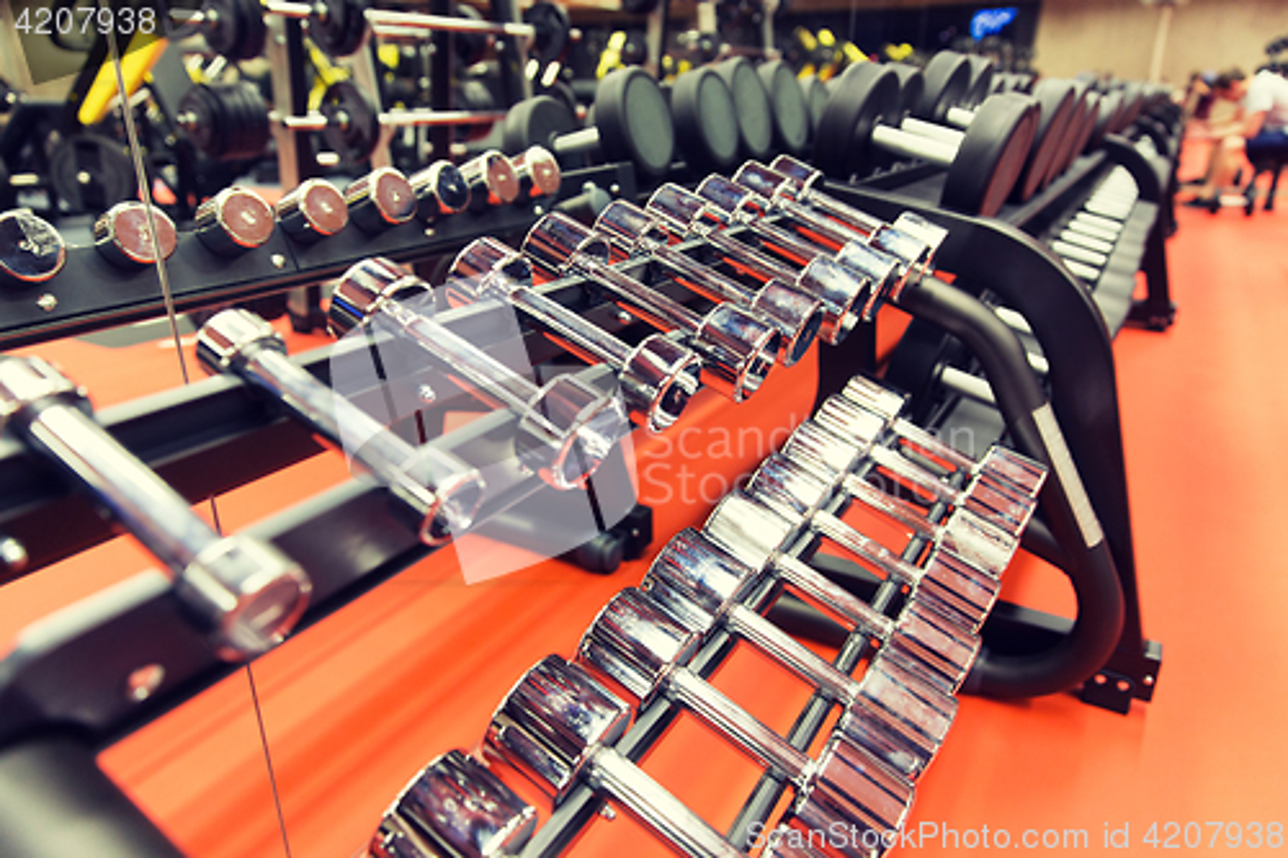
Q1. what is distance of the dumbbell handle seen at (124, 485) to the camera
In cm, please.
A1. 38.6

